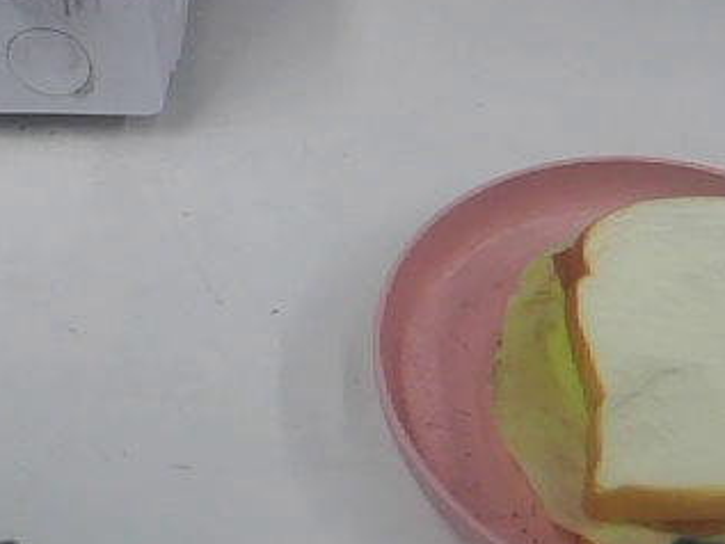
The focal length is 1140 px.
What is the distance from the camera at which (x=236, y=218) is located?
500 mm

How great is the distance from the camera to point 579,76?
0.570 meters

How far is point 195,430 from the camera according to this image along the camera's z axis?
42.4cm

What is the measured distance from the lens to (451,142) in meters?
0.535

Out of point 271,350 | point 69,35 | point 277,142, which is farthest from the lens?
point 277,142

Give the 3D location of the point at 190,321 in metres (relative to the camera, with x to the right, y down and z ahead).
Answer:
(-0.069, 0.020, 0.460)

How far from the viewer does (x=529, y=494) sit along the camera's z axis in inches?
15.81

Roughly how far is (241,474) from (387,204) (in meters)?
0.151

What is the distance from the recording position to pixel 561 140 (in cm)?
53.7

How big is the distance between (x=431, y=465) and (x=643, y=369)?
8.2cm

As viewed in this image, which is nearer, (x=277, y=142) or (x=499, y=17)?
(x=277, y=142)

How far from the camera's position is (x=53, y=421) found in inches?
16.80

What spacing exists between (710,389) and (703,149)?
0.616 ft

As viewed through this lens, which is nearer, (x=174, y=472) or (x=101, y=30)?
(x=174, y=472)

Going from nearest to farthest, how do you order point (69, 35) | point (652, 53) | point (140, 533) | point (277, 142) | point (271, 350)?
point (140, 533) < point (271, 350) < point (69, 35) < point (277, 142) < point (652, 53)

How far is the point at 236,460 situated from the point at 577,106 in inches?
9.94

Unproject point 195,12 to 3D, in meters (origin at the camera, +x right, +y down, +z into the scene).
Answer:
(-0.087, -0.135, 0.602)

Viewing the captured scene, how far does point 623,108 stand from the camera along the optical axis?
21.82 inches

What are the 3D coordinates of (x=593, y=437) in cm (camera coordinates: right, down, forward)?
(7.5, 5.4, 37.3)

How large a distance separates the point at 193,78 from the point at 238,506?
244mm

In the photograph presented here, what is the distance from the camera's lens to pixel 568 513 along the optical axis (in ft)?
1.242

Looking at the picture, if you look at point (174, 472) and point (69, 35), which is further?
point (69, 35)

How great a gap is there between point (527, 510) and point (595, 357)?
0.060m
